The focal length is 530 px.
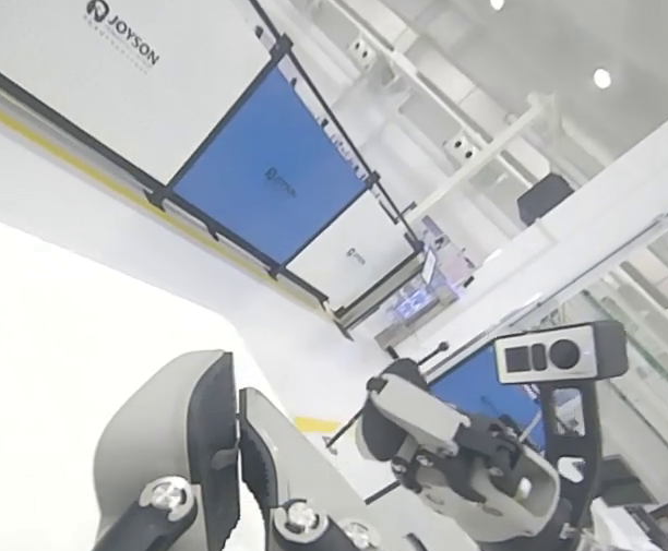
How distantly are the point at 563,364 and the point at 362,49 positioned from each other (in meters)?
5.246

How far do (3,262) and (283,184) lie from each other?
227.3 centimetres

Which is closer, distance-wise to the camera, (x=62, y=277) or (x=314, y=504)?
(x=314, y=504)

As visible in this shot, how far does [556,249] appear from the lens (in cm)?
315.4

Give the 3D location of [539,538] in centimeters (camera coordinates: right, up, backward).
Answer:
(11.8, -15.0, -28.9)

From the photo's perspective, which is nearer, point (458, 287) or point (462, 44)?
point (458, 287)

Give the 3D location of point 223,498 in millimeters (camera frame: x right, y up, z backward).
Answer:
(-25, -53, -110)

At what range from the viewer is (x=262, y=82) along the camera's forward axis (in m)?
2.221

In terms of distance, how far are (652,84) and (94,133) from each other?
146.02 inches

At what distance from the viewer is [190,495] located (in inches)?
3.30

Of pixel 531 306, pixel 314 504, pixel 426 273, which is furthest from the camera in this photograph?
pixel 426 273

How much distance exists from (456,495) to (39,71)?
2045 millimetres

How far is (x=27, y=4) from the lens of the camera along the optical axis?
163.6 centimetres

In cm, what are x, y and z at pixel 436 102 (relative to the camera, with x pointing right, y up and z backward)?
(83.2, 145.1, -498.4)

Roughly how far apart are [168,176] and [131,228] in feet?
1.381

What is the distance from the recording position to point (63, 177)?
181.4cm

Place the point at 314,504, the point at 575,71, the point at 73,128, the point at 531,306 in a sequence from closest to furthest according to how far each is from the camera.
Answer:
the point at 314,504 → the point at 73,128 → the point at 531,306 → the point at 575,71

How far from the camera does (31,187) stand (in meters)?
1.594

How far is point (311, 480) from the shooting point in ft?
0.323

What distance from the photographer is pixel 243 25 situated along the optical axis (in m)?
2.038

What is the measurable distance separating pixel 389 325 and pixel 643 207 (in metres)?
1.665

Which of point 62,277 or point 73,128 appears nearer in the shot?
point 62,277

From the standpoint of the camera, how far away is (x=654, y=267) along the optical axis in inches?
181.63
